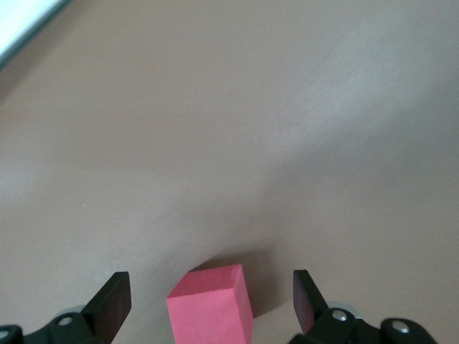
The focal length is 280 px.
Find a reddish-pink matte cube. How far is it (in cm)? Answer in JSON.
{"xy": [209, 308], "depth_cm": 22.9}
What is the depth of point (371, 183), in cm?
26.3
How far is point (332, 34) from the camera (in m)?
0.265
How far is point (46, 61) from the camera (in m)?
0.310
